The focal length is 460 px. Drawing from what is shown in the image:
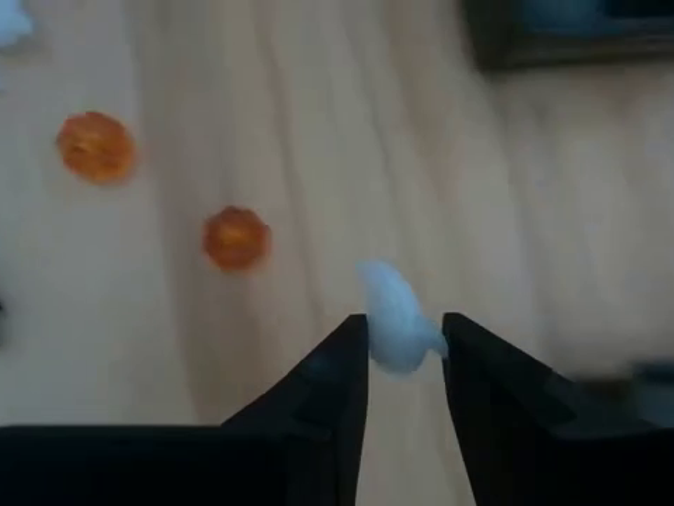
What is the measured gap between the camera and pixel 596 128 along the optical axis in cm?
20.9

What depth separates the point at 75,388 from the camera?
0.515 ft

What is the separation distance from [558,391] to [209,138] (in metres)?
0.150

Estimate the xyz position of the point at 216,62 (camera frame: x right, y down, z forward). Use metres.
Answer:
(-0.046, -0.074, 0.179)

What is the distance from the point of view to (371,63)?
19.1 centimetres

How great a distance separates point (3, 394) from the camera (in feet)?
0.502

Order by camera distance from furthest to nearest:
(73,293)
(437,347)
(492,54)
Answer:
(492,54) > (73,293) > (437,347)

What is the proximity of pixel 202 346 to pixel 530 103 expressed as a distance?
0.173m

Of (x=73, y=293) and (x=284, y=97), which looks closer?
(x=73, y=293)

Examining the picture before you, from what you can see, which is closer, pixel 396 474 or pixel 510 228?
pixel 396 474

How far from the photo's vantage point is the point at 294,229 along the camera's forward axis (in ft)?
0.580

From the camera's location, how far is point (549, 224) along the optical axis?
0.198 m

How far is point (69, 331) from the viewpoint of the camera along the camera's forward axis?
15.9 cm

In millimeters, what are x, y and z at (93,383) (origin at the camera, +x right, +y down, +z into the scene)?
(-82, 44, 158)

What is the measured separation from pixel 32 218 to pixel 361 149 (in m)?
0.121

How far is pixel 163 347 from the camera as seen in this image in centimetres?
16.3

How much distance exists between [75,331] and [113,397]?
0.026 m
